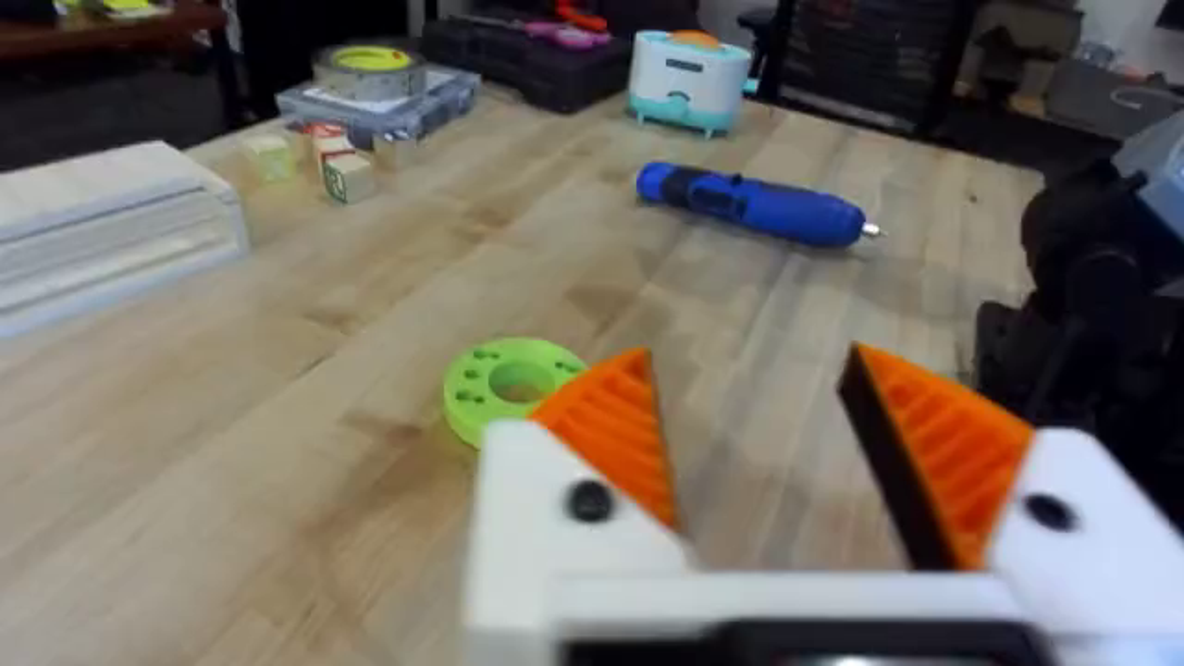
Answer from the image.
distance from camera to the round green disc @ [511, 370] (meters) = 0.406
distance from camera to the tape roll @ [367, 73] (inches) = 26.2
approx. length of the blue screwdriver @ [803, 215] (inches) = 9.0
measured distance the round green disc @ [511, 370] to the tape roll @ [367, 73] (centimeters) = 42.1
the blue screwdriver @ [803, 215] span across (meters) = 0.043
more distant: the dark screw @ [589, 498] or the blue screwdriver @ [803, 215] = blue screwdriver
